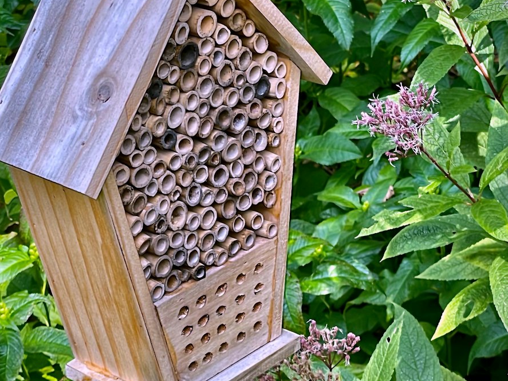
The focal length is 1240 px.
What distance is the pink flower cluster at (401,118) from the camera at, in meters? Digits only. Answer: 0.737
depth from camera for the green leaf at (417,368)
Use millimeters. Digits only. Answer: 807
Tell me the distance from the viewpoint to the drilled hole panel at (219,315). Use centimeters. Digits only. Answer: 70.3
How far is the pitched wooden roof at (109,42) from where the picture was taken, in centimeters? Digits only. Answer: 62.1
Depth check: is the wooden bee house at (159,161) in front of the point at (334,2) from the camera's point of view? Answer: Yes
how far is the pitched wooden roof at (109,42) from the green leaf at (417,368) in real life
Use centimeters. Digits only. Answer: 32.5
